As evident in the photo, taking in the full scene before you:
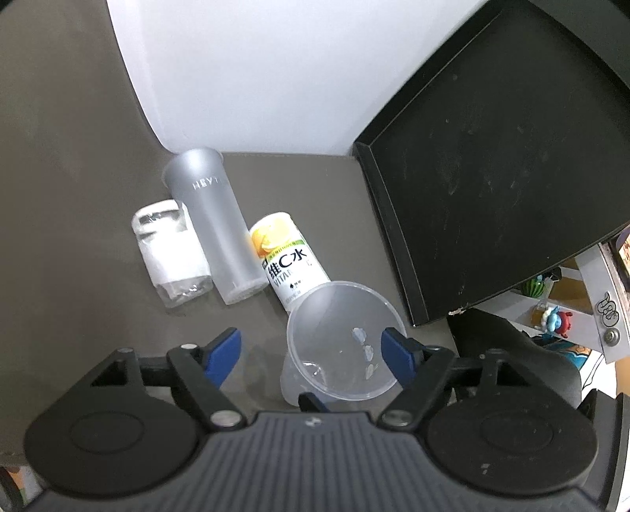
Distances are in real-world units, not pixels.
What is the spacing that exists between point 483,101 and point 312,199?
292 millimetres

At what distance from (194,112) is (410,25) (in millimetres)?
341

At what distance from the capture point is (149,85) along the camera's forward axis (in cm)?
30.7

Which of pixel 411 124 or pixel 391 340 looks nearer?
pixel 391 340

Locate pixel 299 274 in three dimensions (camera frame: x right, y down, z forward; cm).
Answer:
(-1.2, 1.2, 30.9)

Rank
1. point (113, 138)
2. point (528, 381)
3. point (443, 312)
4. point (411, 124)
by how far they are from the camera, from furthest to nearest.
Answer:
point (411, 124) > point (443, 312) > point (113, 138) > point (528, 381)

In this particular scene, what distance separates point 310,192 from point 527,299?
0.34 m

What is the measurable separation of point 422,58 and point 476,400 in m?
0.46

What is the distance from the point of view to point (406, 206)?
16.86 inches

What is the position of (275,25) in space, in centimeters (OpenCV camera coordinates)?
(-4.5, -29.8, 27.7)

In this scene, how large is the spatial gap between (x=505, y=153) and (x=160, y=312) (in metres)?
0.44

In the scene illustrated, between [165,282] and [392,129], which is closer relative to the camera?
[165,282]

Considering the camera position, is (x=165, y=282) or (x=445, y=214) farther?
(x=445, y=214)

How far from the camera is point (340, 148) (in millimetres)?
509

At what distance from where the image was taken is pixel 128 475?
0.120 ft

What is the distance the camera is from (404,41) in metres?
0.32

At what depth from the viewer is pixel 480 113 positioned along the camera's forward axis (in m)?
0.31

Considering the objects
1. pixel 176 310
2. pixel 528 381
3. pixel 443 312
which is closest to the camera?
pixel 528 381

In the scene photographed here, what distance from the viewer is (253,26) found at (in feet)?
0.90

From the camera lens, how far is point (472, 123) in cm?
32.3

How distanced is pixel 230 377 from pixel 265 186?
0.889ft

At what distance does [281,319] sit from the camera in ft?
1.10

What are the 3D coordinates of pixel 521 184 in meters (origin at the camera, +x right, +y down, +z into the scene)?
(0.246, -0.091, 0.269)
